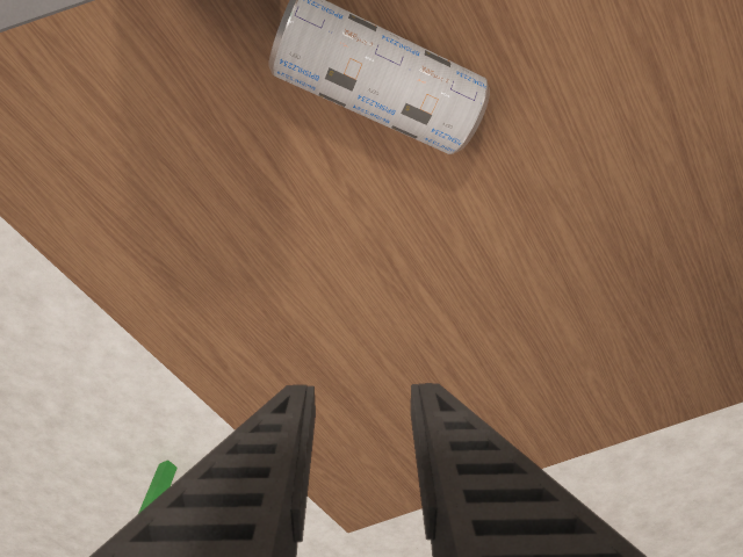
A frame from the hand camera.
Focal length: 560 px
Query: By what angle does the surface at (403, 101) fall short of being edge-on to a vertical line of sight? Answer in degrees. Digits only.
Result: 87
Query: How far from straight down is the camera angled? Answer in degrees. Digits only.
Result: 34
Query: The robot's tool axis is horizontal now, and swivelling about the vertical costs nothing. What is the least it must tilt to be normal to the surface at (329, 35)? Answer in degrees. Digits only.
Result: 57
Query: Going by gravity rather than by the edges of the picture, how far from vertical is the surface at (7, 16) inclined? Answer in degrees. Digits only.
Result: 90
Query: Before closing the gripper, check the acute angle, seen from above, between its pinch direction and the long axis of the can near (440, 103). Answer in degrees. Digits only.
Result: 24
